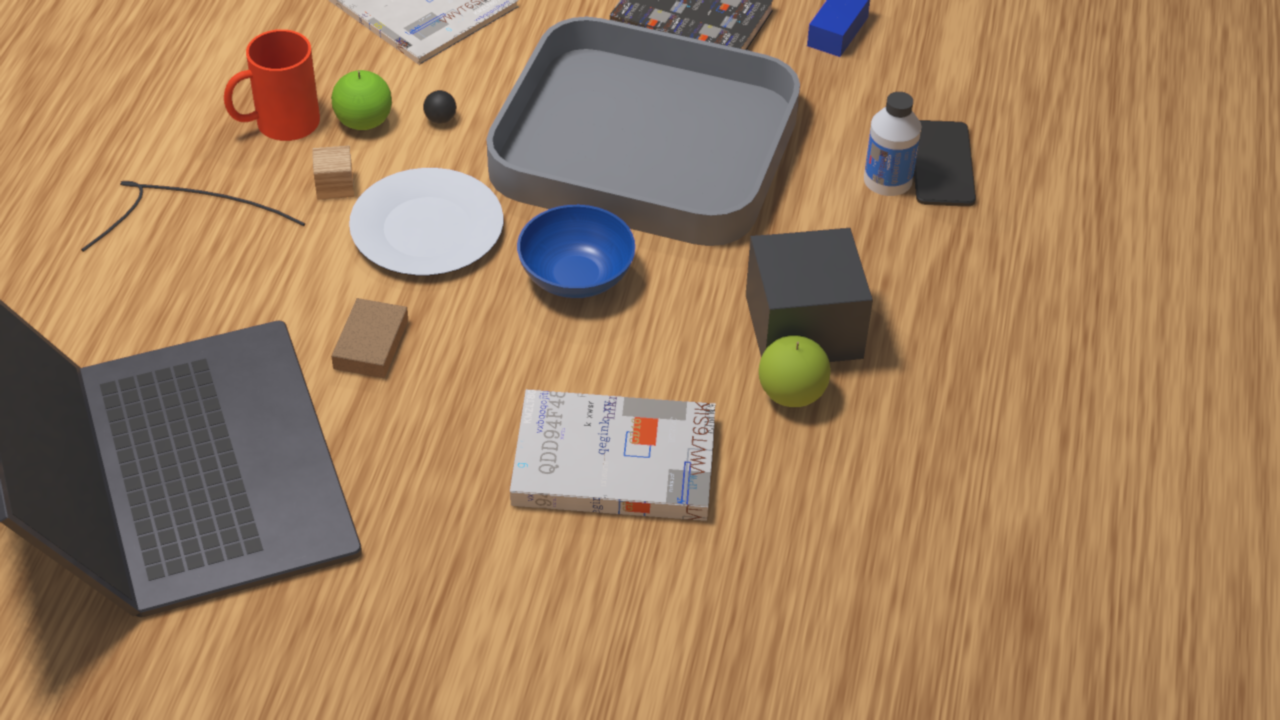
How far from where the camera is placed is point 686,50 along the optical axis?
2.42 m

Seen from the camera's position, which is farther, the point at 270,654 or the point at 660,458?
the point at 660,458

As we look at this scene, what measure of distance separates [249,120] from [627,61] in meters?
0.46

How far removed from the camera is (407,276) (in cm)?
220.7

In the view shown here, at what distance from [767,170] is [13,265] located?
0.84 metres

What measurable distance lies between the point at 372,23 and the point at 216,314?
502 millimetres

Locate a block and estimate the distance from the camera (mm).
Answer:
(837,25), 2462 mm

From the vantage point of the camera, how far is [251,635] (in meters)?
1.89

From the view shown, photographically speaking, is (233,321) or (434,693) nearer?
(434,693)

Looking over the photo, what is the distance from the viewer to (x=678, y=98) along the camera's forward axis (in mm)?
2412

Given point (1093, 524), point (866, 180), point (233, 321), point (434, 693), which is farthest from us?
point (866, 180)

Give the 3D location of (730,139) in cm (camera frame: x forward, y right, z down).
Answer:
(236.5, 10.7, -26.0)

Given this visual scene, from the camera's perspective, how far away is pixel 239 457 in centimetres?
201.5

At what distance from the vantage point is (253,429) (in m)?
2.04

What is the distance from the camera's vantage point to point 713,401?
6.873 feet

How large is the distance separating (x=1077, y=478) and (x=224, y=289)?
0.93 metres

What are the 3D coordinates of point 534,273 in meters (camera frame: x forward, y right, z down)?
(2.151, -0.113, -0.093)

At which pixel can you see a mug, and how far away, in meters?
(279,86), 2.289 meters

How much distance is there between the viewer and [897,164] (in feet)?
7.46
